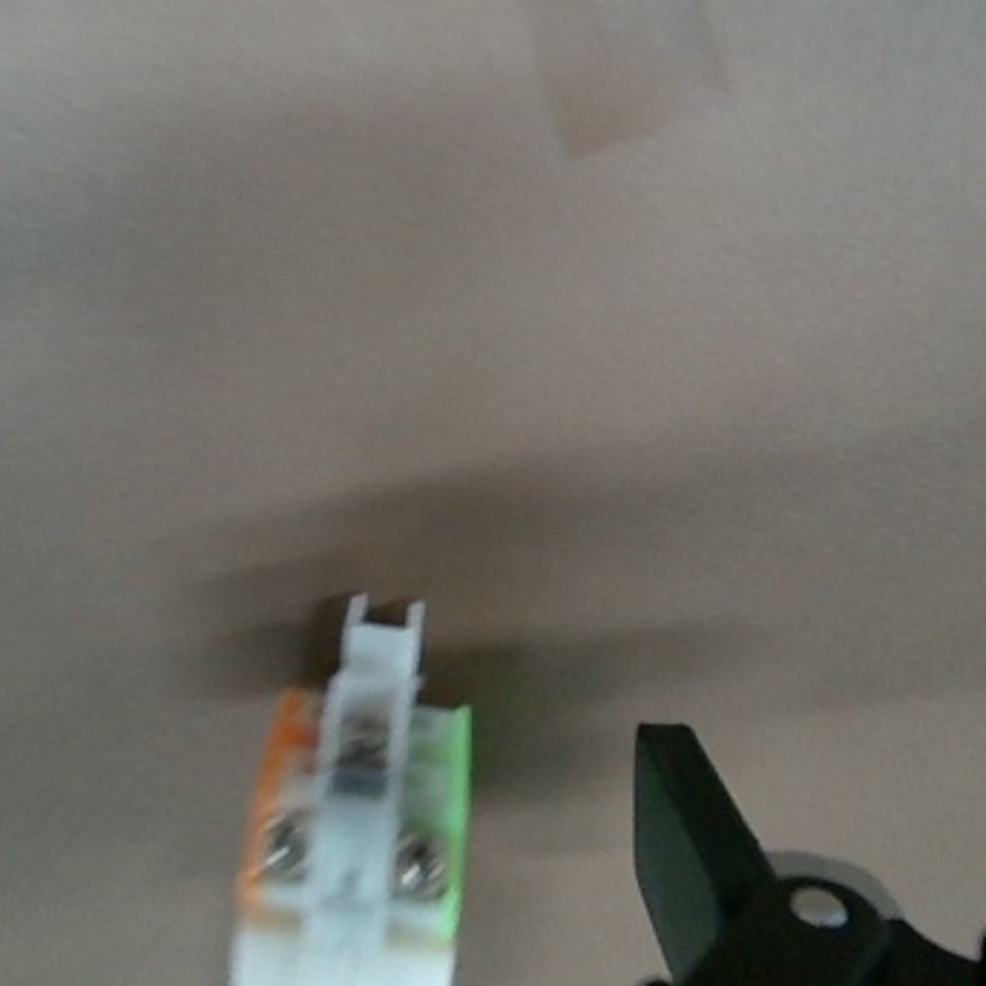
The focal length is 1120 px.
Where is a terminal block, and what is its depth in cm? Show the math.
Location: (352, 837)
Edge pixels: (255, 798), (466, 820)
Span in the image = sqrt((466 - 255)^2 + (820 - 798)^2) = 212 px
Real span ≈ 2.9 cm
Distance = focal length * real span / span in the image = 1120 * 2.9 / 212 = 15.3 cm
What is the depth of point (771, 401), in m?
0.16
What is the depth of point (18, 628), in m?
0.18
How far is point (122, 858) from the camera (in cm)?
18.8
